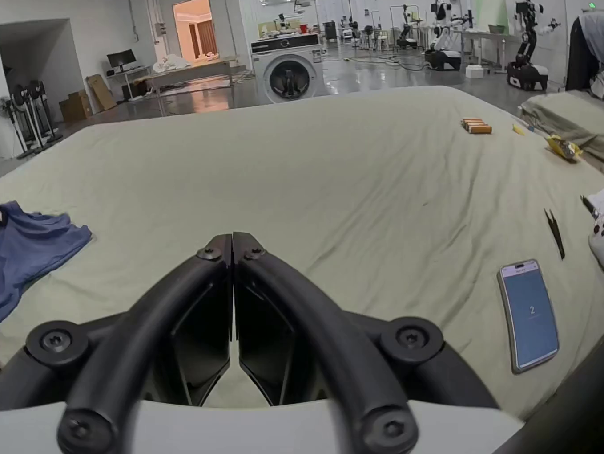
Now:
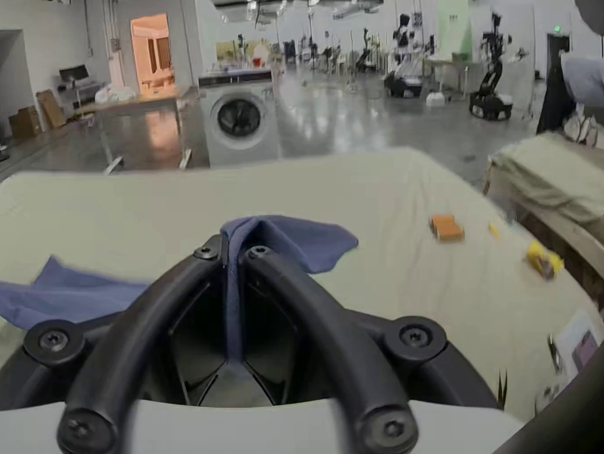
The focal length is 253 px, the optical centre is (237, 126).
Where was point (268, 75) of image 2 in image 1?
[315, 39]
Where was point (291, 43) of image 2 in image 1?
[331, 23]
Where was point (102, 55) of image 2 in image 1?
[147, 39]
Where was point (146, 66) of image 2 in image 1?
[189, 51]
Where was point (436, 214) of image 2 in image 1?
[466, 117]
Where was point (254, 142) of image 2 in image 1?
[303, 99]
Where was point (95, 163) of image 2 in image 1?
hidden
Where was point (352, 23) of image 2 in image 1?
[392, 1]
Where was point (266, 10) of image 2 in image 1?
out of view
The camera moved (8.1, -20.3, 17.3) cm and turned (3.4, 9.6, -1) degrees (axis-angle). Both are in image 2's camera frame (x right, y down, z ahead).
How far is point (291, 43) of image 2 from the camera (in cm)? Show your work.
In image 1: (331, 23)
Lens distortion: too large to triangulate
Estimated depth ≈ 765.2 cm
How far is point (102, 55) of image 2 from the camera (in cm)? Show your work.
In image 1: (147, 39)
Lens distortion: too large to triangulate
Estimated depth ≈ 593.9 cm
